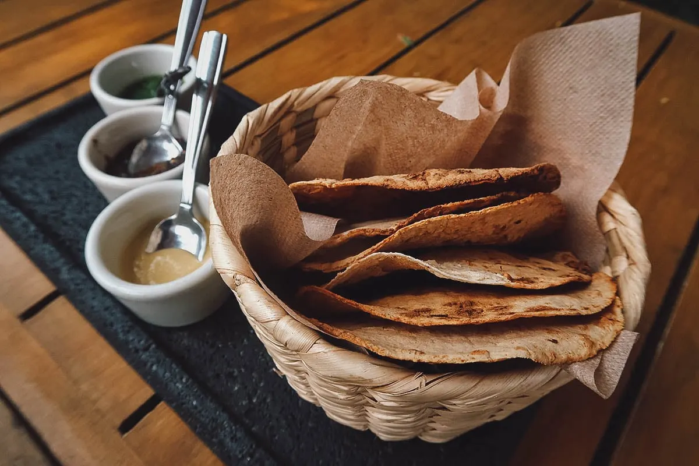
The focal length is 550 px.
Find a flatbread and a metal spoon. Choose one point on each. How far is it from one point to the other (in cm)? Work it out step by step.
Flatbread: at (481, 336), depth ≈ 20.4 cm
Metal spoon: at (200, 116), depth ≈ 33.2 cm
Offset in the image plane ≈ 17.6 cm
Depth offset = 33.2 - 20.4 = 12.8 cm
Total distance = √(offset in the image plane² + depth offset²) = √(17.6² + 12.8²) = 21.8 cm
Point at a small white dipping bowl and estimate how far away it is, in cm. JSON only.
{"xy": [121, 235], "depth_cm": 32.1}
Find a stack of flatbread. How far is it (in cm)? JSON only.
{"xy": [454, 269], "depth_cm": 21.8}
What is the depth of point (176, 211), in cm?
34.0
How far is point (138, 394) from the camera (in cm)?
27.4
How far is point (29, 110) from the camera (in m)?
0.41
